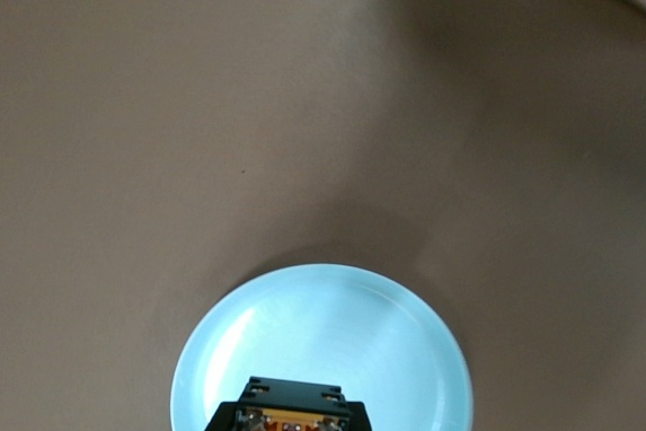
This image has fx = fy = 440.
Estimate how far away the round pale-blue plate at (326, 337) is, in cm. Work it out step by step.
Physical size ~ 17.5 cm
Opposite edges: (185, 345), (470, 380)
Size in the image = sqrt((470 - 185)**2 + (380 - 345)**2) = 287 px
Depth = focal length * physical size / size in the image = 440 * 17.5 / 287 = 26.8 cm
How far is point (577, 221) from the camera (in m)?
0.274
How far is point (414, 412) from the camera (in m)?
0.279
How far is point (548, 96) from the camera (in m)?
0.265
